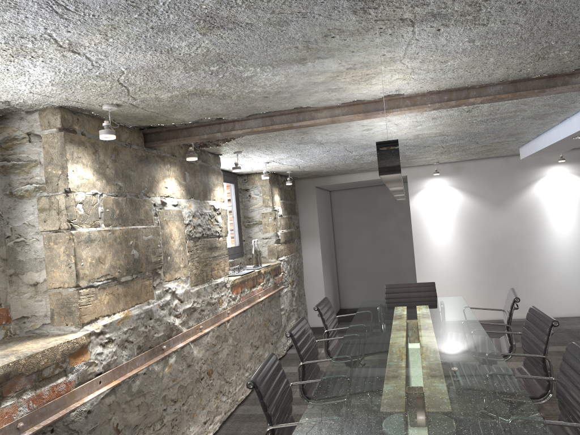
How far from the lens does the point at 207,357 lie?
3.74 meters

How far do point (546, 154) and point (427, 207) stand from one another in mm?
1736

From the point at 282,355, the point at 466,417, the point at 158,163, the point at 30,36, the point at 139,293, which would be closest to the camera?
the point at 30,36

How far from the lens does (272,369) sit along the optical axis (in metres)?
2.46

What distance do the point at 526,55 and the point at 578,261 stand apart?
514 cm

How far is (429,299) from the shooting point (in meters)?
4.54

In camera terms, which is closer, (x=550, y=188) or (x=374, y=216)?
(x=550, y=188)

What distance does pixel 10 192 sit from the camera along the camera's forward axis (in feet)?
7.99

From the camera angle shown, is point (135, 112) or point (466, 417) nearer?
point (466, 417)

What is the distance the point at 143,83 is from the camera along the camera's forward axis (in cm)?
214

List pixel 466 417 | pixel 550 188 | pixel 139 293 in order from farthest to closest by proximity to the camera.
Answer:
pixel 550 188, pixel 139 293, pixel 466 417

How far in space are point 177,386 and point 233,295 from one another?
1.20 meters

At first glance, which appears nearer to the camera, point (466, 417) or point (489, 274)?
point (466, 417)

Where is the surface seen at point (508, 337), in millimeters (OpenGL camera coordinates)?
(1571, -866, -3614)

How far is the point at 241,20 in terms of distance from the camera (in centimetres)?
159

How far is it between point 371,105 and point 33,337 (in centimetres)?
211

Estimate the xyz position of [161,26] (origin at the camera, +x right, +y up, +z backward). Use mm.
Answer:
(-407, 601, -1585)

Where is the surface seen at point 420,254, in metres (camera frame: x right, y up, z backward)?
(1.79, -0.51, -6.88)

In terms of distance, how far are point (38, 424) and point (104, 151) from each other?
1.36 metres

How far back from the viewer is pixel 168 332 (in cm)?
316

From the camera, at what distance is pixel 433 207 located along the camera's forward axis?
684 centimetres

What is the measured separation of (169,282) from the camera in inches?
128

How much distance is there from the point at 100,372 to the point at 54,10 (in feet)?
5.63
